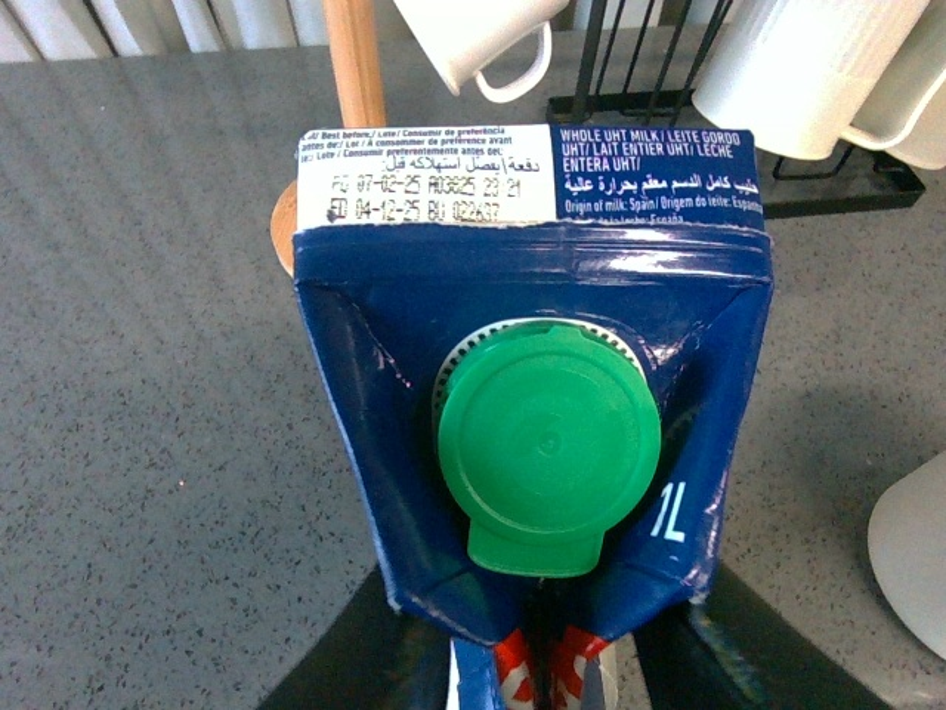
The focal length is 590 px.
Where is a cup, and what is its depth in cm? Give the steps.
Pixel: (795, 65)
Endpoints: (729, 30), (874, 85)
Size in pixels = √((874 − 729)² + (85 − 30)²) = 155 px
Actual size ≈ 7.5 cm
Distance from the camera = focal length × actual size / size in pixels = 590 × 7.5 / 155 = 28.5 cm
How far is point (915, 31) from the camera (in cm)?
28.1
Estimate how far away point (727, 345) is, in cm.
7.0
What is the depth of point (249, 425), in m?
0.283
